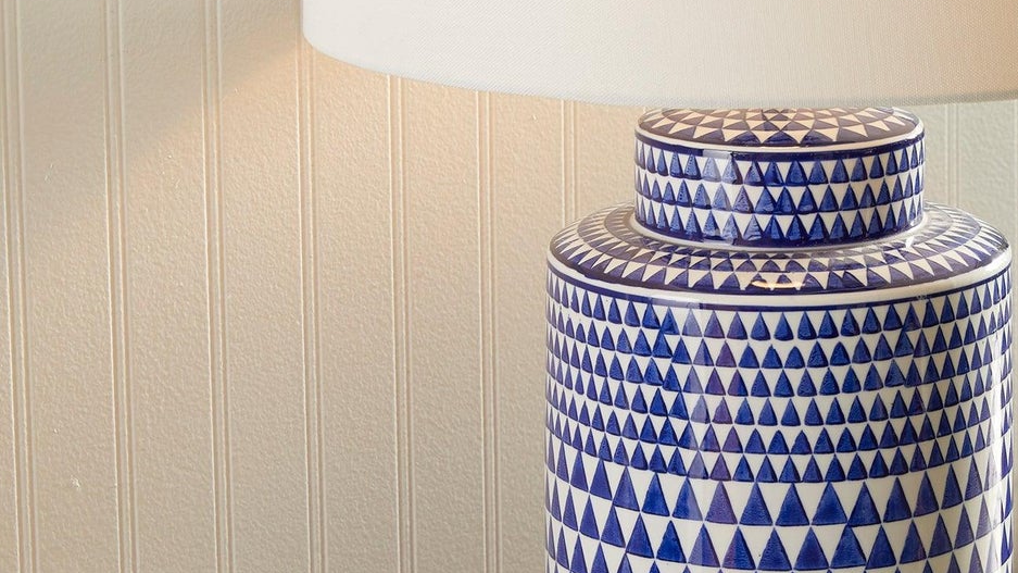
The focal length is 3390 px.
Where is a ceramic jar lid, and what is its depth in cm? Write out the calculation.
Position in the image: (777, 176)
Edges: (639, 176), (919, 173)
Size in the image = sqrt((919 - 639)^2 + (176 - 173)^2) = 280 px
True size ≈ 11.3 cm
Distance from the camera = focal length * true size / size in the image = 3390 * 11.3 / 280 = 136.8 cm
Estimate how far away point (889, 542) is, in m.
1.362
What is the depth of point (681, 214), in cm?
137.5
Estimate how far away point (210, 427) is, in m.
1.504
